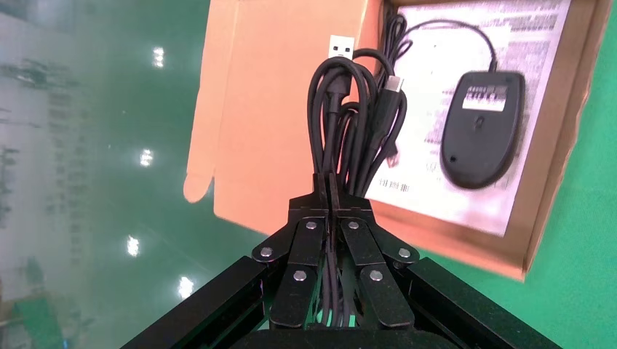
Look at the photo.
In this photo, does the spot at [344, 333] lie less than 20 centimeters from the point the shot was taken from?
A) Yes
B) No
A)
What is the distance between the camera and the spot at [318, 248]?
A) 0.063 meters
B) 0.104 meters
B)
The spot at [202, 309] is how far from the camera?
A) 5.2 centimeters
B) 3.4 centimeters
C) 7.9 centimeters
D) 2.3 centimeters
C)
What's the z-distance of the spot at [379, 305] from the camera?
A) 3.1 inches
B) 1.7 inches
A)
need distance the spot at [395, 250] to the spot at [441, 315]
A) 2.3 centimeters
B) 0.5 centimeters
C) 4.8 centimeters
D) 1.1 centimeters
A)
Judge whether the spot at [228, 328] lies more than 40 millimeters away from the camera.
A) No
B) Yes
B)
